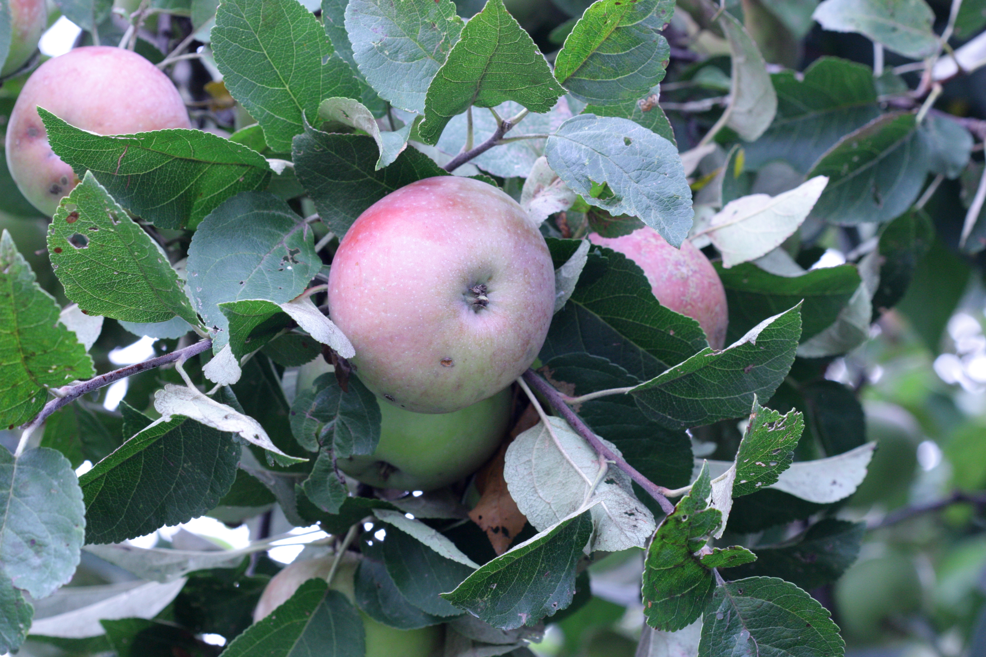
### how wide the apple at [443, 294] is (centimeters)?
7.3 cm.

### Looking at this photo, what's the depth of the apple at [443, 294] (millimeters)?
353 mm.

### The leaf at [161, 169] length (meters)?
0.068 m.

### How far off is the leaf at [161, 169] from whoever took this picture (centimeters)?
37.2 cm.

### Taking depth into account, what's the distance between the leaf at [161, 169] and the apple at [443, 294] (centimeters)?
10.0 cm.

